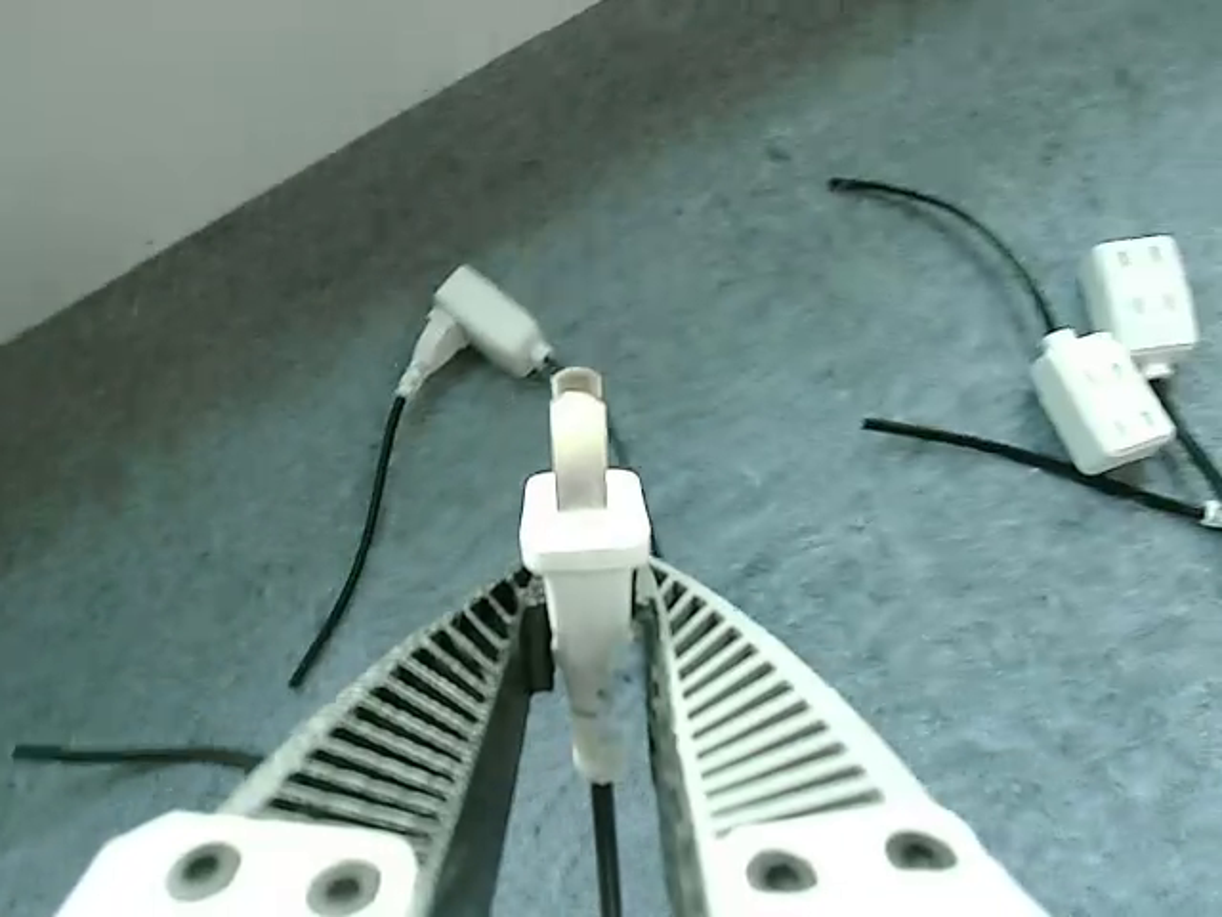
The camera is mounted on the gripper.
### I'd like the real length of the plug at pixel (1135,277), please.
Looks like 5.7 centimetres.

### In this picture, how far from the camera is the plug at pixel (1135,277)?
The depth is 33.6 centimetres.

